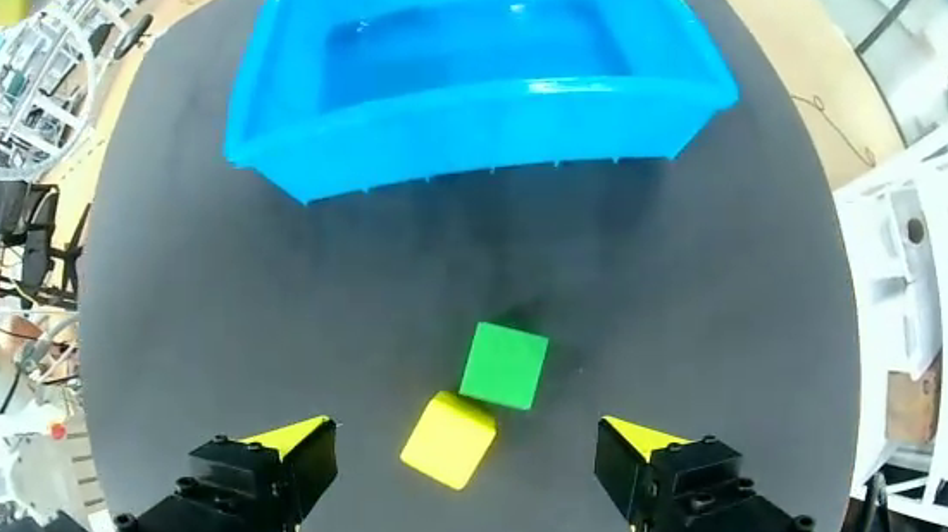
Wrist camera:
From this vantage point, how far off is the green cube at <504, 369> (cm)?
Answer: Around 14.0 cm.
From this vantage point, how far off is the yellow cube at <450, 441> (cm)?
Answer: Around 13.6 cm.
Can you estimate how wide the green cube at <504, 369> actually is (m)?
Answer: Around 0.028 m.
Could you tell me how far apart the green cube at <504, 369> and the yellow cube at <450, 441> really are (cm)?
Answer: Around 3.6 cm.
